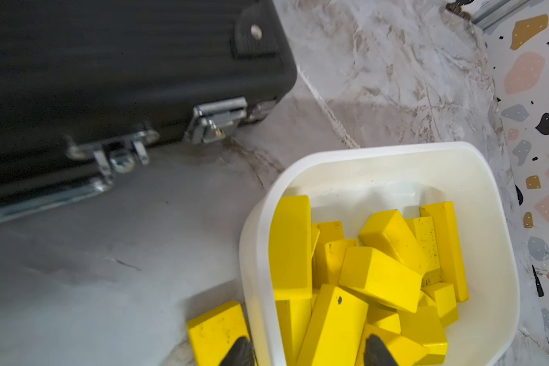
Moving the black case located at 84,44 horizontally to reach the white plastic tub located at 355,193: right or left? Right
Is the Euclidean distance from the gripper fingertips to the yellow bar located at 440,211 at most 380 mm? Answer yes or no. Yes
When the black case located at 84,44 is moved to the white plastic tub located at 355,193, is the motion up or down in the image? Down
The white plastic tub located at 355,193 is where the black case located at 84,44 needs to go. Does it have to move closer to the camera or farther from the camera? Farther
